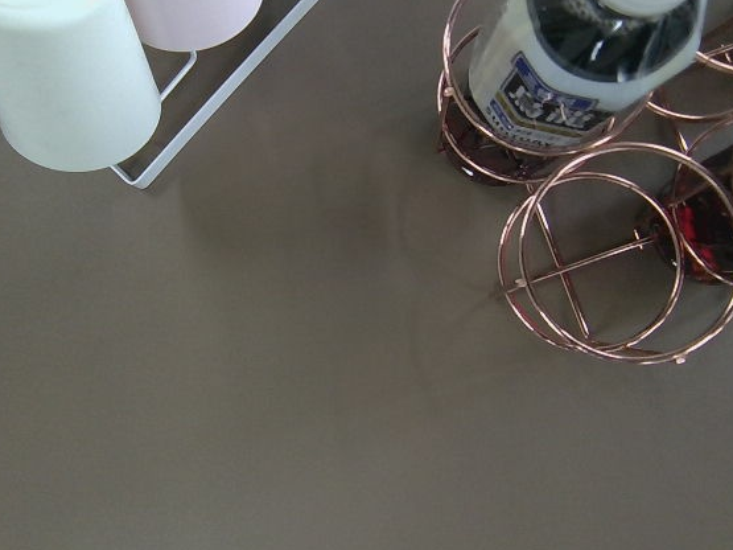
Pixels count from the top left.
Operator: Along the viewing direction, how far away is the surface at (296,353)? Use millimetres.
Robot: Maybe 363 mm.
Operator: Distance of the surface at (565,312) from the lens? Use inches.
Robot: It's 13.9 in away.
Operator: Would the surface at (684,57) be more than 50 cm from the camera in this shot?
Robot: no
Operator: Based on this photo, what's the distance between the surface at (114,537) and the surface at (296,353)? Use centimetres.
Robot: Around 15.5 cm, point to point.
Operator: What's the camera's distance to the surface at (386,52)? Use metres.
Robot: It's roughly 0.370 m from the lens.
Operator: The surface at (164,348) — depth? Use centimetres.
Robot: 37.0 cm, roughly.
